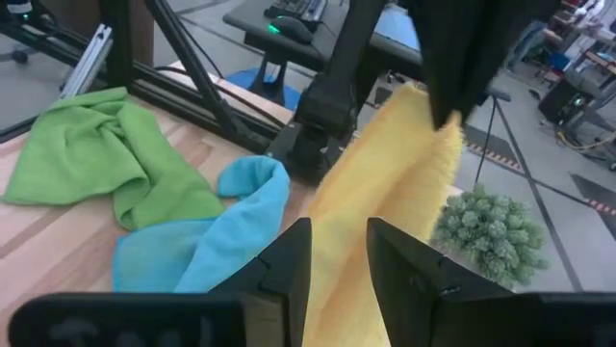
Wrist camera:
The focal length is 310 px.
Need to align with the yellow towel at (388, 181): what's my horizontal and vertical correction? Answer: 27 mm right / 0 mm up.
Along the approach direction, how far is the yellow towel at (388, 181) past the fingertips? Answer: 43 mm.
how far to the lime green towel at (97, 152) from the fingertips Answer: 450 mm.
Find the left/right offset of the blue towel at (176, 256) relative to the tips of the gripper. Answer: 163 mm left.
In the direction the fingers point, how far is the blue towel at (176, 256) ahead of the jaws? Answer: 204 mm.
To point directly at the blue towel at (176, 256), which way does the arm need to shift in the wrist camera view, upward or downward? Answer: Down.
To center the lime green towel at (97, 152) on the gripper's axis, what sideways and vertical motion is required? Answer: 308 mm left / 68 mm down.
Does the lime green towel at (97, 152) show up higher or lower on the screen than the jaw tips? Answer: Higher.
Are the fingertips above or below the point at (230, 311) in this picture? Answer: Above.
